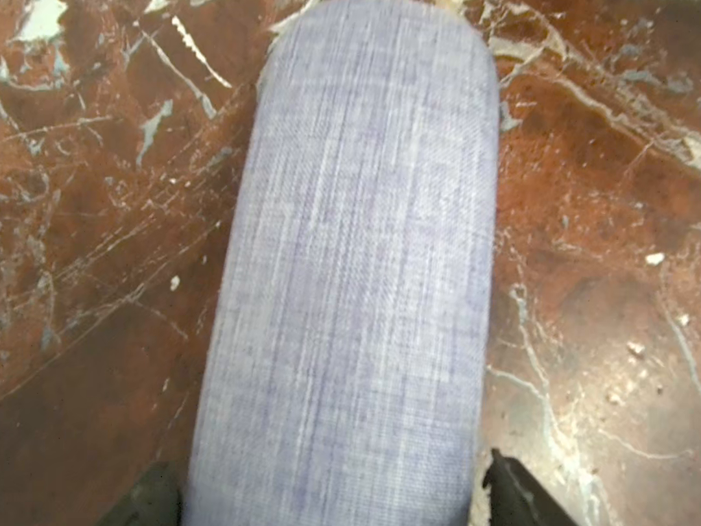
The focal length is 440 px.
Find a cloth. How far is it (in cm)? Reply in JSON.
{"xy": [329, 490], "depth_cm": 8.0}
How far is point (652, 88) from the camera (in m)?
0.140
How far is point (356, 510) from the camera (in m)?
0.079
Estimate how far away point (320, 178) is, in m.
0.095
